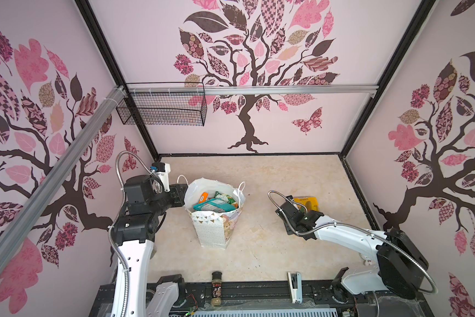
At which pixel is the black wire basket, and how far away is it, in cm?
(146, 108), 122.8 cm
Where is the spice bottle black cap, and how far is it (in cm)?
(216, 285), 74.9 cm
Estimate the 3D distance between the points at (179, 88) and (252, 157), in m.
0.559
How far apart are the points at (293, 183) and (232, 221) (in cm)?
49.2
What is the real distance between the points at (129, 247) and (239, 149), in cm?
91.1
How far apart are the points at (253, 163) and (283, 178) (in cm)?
19.9
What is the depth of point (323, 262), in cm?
83.5
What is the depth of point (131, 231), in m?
0.444
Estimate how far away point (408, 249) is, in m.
0.450
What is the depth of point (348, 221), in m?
0.958
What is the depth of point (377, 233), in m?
0.478
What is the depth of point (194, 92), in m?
0.924
